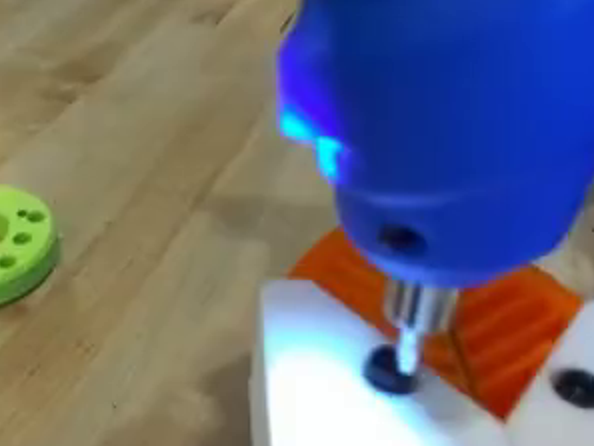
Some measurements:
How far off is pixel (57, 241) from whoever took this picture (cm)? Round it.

40 centimeters

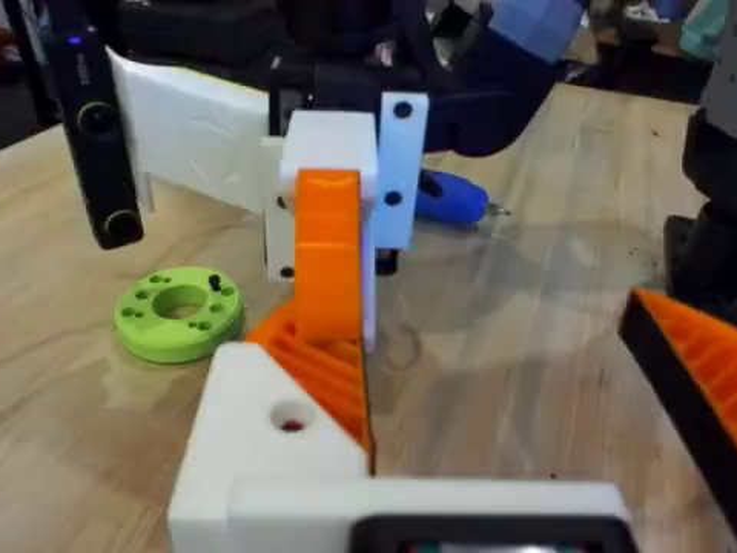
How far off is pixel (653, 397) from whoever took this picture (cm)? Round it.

38 centimeters

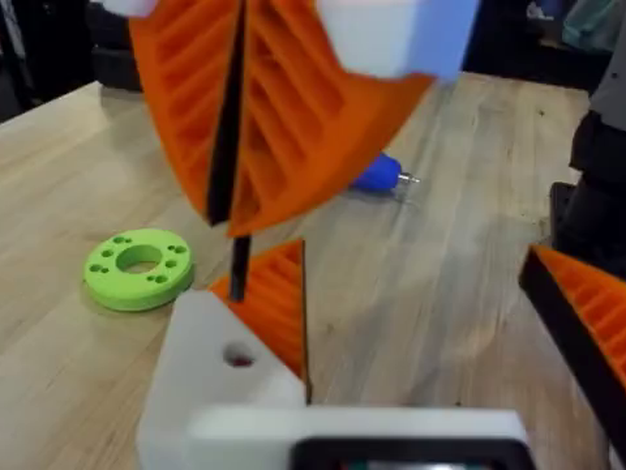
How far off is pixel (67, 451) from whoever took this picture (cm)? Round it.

28 centimeters

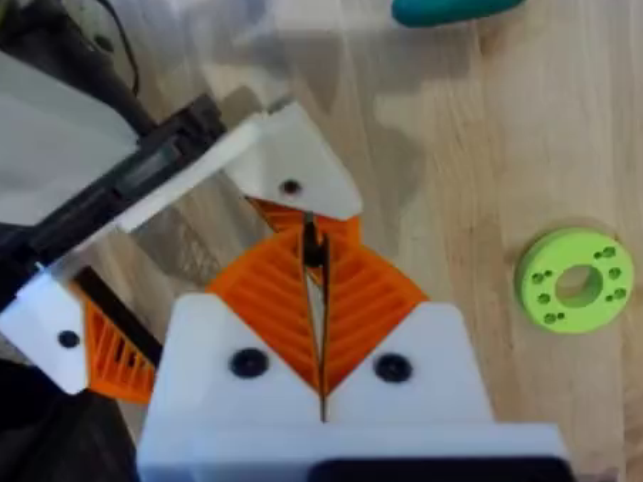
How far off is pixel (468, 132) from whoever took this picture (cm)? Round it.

39 centimeters

